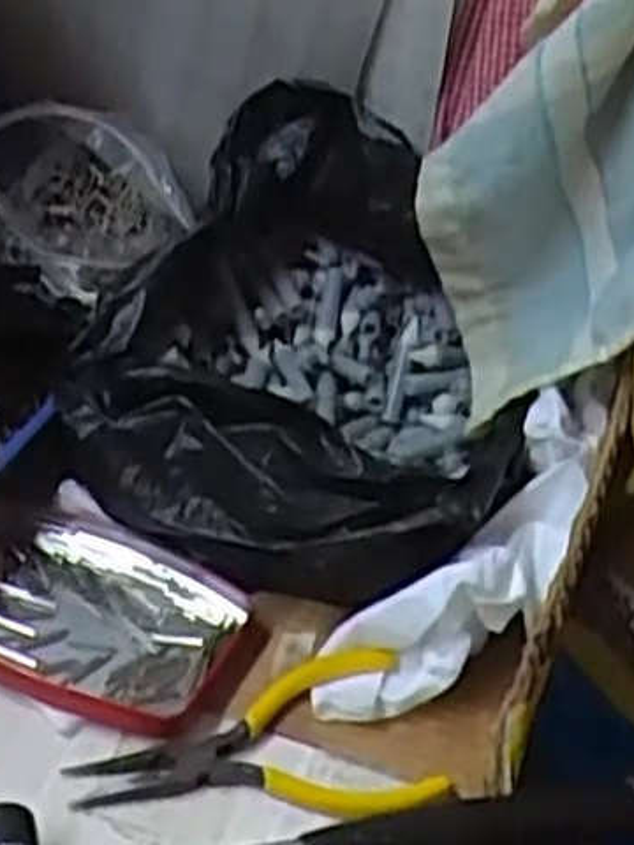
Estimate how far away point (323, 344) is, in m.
0.483
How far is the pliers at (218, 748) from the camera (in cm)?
43.9
